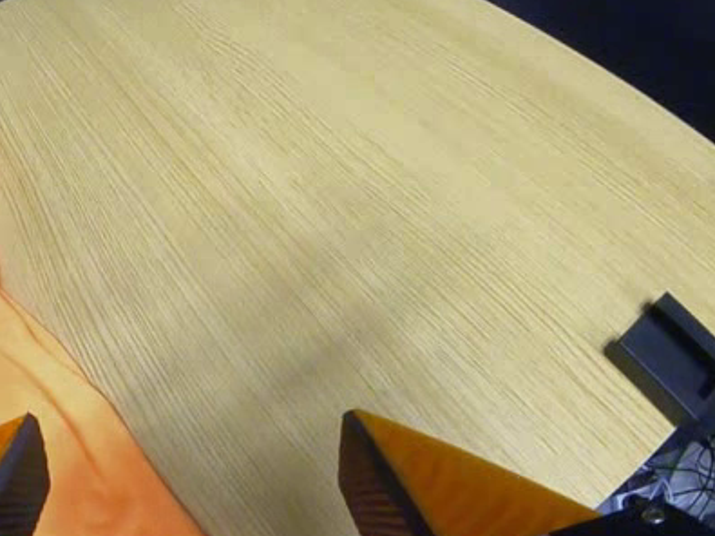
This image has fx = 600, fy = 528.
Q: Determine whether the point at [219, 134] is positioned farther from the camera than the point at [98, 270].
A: yes
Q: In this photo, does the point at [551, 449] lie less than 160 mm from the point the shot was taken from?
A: no
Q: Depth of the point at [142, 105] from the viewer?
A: About 398 mm from the camera.
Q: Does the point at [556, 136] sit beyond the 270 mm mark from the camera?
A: yes
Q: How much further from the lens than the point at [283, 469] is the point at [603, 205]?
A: 82 mm, approximately.
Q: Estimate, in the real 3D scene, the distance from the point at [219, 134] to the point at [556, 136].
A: Just about 233 mm.
